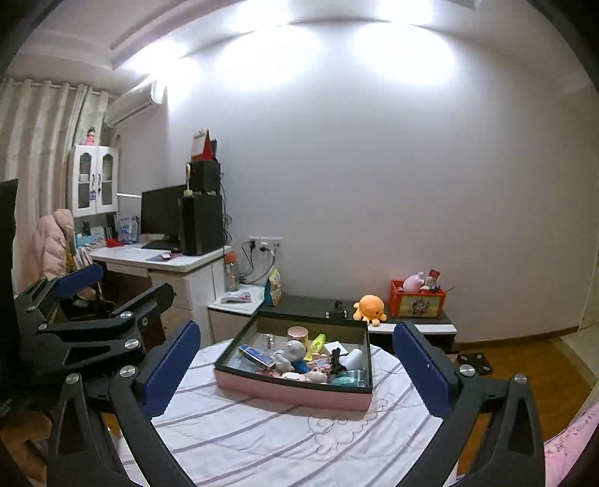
1. what depth is the surface at (307, 277) at
1.52 metres
2. Depth-wise, the surface at (255, 159) or the box near (288, 393): which comes first?
The box near (288, 393)
3. distance from camera to the surface at (394, 219)?
1.31 metres
4. the camera and the striped cloth near (262, 441) more than 0.2 metres apart?
Yes
5. Let me know the depth of the surface at (243, 424).
0.29 metres
6. the surface at (247, 267) further than 1 metre from cam
Yes
7. Is the camera more than 2 metres away from the surface at (293, 173)?
No
8. i need the depth for the surface at (434, 90)
1.03 metres
